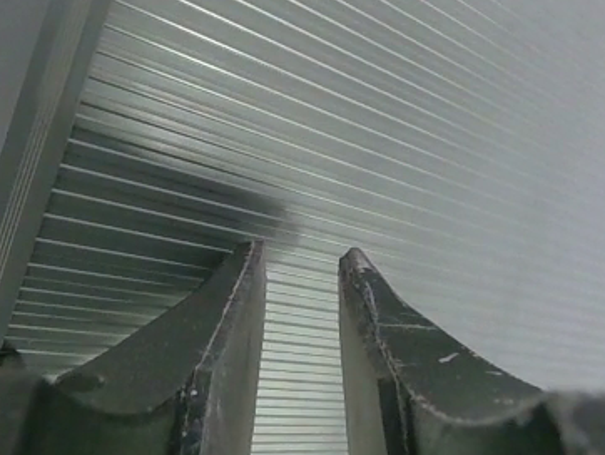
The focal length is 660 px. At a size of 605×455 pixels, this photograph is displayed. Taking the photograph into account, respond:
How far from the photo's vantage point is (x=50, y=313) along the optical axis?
0.130 meters

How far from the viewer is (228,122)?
0.462 ft

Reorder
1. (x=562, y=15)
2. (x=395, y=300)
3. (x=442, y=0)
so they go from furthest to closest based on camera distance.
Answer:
(x=562, y=15) → (x=442, y=0) → (x=395, y=300)

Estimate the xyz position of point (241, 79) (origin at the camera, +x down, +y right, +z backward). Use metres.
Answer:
(-0.032, -0.013, -0.140)

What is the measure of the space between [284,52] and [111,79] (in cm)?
4.0

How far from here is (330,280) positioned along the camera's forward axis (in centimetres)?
17.4

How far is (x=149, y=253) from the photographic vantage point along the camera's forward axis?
5.49 inches

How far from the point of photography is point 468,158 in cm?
18.9

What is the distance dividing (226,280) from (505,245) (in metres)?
0.122

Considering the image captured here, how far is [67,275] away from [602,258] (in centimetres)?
19.9

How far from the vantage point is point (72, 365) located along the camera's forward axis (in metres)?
0.137

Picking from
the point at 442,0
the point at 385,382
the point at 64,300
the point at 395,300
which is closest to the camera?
the point at 385,382

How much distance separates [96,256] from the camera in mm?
133

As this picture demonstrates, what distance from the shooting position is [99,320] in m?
0.138

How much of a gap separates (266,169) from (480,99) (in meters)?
0.072

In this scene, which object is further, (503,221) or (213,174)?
(503,221)

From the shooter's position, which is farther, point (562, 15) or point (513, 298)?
point (513, 298)

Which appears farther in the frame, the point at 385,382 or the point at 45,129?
the point at 45,129

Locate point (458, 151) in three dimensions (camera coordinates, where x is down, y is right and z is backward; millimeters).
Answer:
(-22, 45, -186)

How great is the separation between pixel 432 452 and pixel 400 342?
0.142ft

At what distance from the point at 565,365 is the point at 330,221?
140 mm

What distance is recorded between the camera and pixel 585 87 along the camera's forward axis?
212 millimetres

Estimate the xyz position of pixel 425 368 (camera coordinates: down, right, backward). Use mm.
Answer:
(17, 15, -81)
